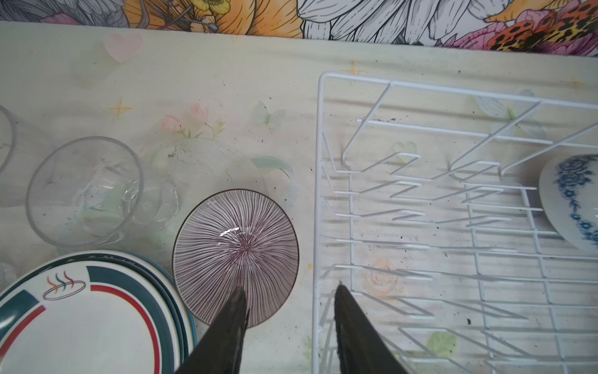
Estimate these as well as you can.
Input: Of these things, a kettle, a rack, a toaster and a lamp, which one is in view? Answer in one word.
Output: Rack
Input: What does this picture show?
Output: A gripper's two dark fingers reach over a floral surface with a white wire dish rack holding a blue-and-white dish, a round purple-striped dish, clear glassware and some rimmed plates.
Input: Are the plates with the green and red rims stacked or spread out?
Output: They are stacked on top of each other.
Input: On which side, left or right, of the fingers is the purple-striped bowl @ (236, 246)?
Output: I'm going with left.
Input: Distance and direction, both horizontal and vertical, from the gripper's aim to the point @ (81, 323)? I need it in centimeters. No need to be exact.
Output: You'd go 19 cm to the left and 11 cm down.
